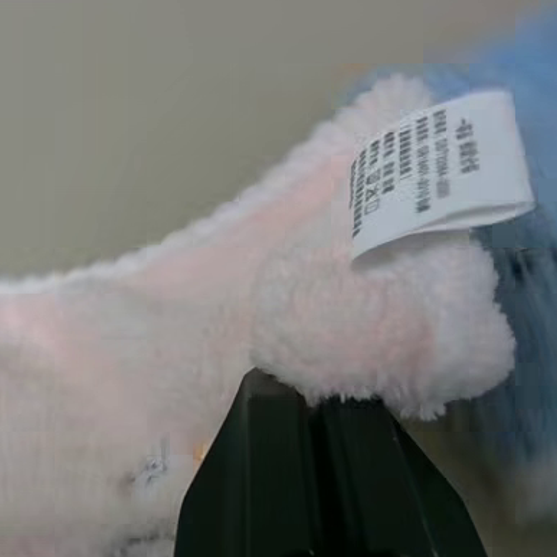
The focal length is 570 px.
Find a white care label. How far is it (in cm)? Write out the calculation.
Position in the image: (441, 166)
Opposite edges: (350, 191), (523, 147)
Span in the image = sqrt((523 - 350)^2 + (191 - 147)^2) = 179 px
Physical span ≈ 2.6 cm
Depth = focal length * physical span / span in the image = 570 * 2.6 / 179 = 8.3 cm
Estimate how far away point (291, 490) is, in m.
0.06
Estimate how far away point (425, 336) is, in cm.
7.8
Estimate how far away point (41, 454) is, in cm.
10.9
